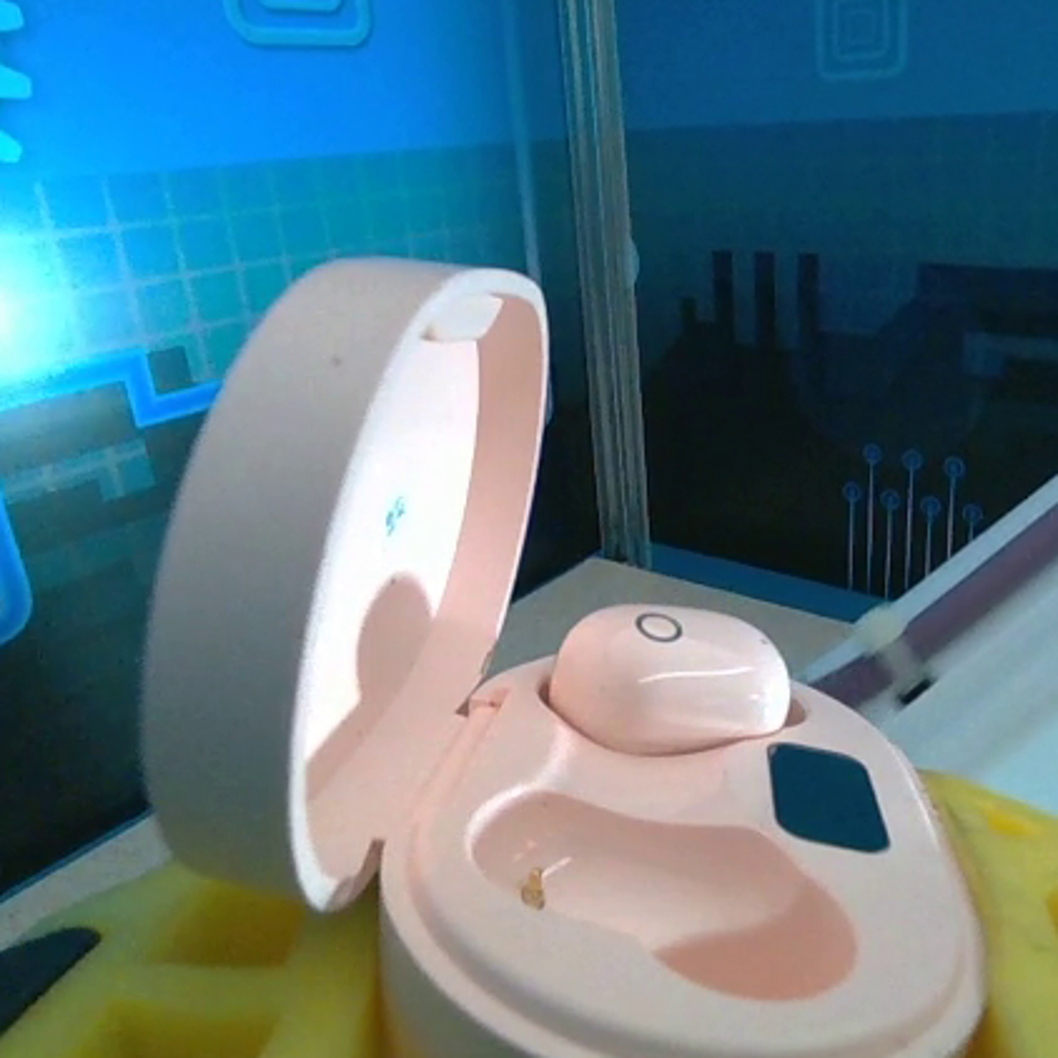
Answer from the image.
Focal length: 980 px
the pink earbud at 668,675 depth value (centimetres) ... 8.0
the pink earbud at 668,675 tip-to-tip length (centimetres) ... 2.1
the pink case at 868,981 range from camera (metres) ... 0.053
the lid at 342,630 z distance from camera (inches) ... 2.8
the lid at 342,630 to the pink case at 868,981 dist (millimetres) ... 43
